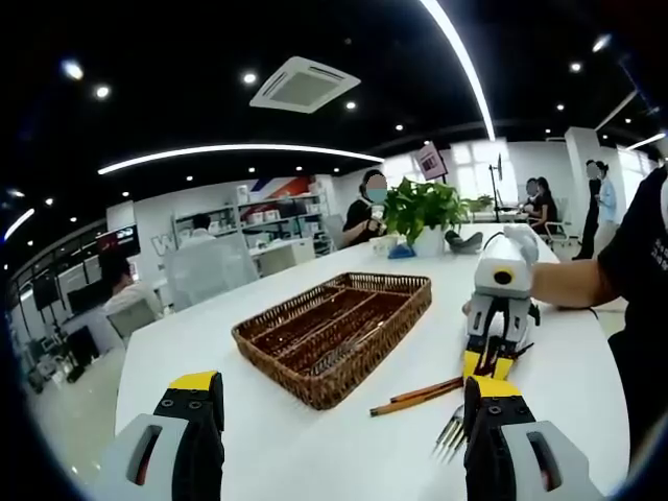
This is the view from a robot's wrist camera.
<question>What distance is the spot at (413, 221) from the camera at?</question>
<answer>Roughly 768 mm.</answer>
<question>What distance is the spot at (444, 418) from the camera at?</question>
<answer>Roughly 173 mm.</answer>
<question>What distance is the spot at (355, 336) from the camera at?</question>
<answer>Roughly 365 mm.</answer>
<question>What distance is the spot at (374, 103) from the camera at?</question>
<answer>Roughly 2730 mm.</answer>
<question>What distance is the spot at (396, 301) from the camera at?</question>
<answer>Roughly 407 mm.</answer>
